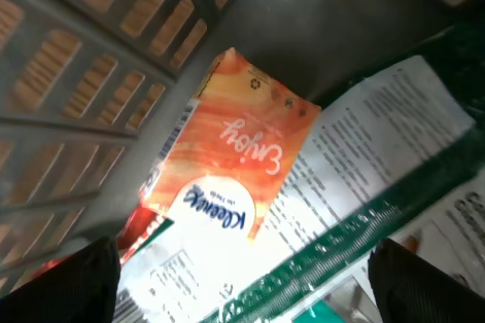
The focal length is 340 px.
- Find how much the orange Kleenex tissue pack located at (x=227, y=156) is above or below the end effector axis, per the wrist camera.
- 0.4 centimetres up
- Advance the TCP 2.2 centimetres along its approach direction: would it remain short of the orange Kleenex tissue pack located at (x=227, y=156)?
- yep
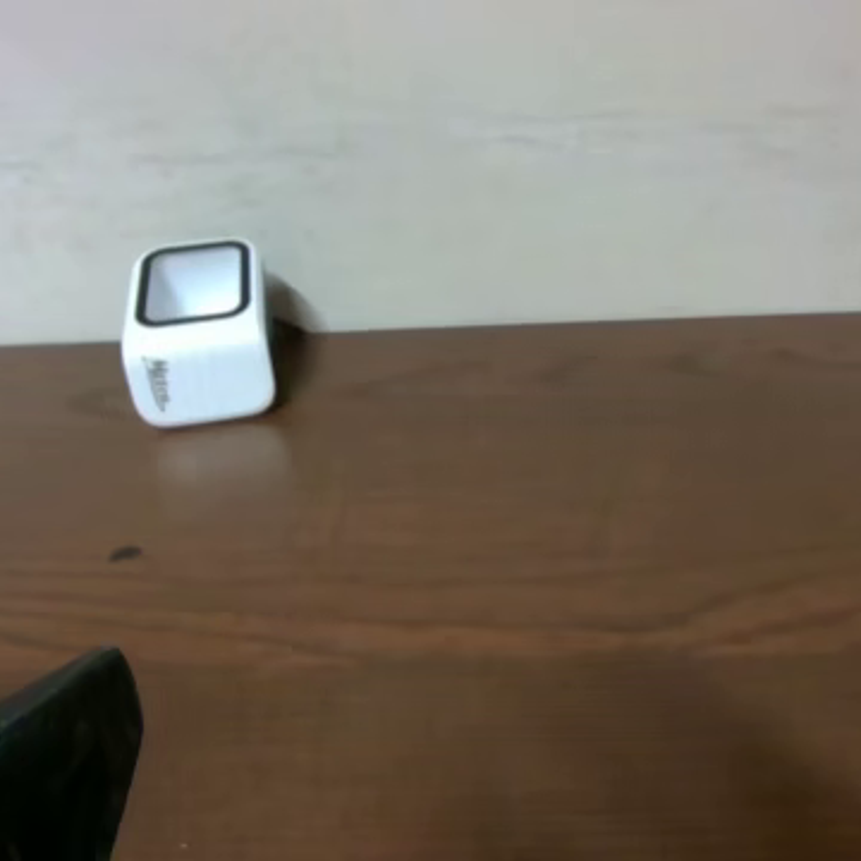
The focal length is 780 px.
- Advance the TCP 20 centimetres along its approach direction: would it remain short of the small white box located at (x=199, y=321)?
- yep
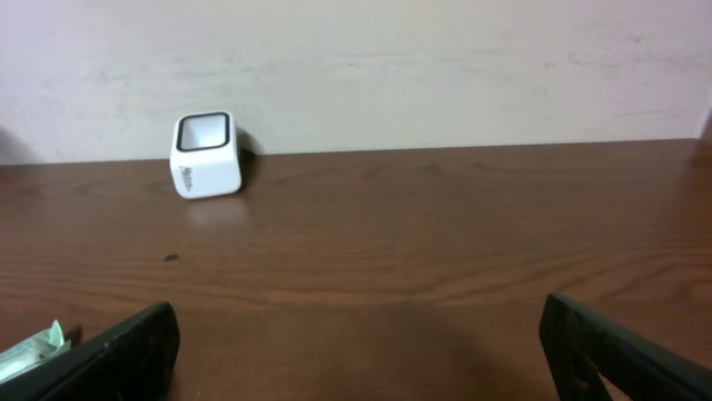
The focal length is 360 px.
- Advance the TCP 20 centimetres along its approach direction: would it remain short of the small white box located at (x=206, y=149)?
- yep
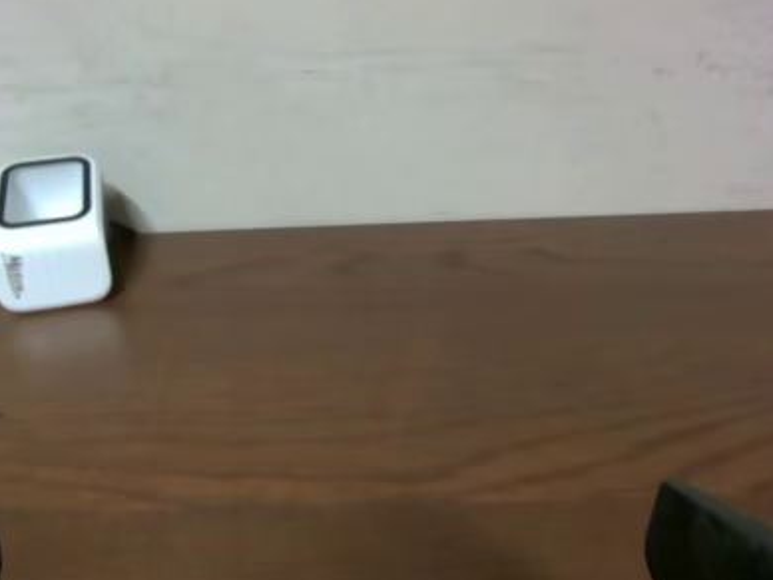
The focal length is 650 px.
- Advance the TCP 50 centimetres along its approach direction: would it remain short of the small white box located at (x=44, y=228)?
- nope
